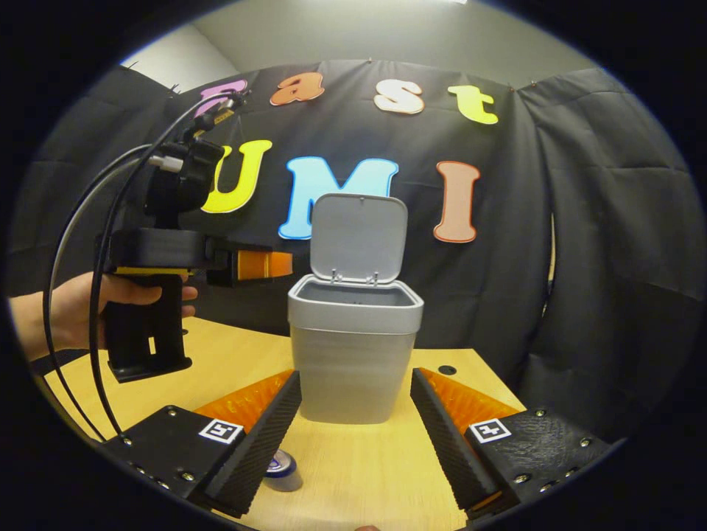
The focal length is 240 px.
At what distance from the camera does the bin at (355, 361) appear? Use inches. approx. 11.9 inches
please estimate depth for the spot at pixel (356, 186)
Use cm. approx. 67.0 centimeters
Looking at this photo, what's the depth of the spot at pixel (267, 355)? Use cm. approx. 57.2 centimeters
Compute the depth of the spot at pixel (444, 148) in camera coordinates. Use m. approx. 0.663 meters
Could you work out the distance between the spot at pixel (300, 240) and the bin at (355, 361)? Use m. approx. 0.495 meters
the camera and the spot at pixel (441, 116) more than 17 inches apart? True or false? true
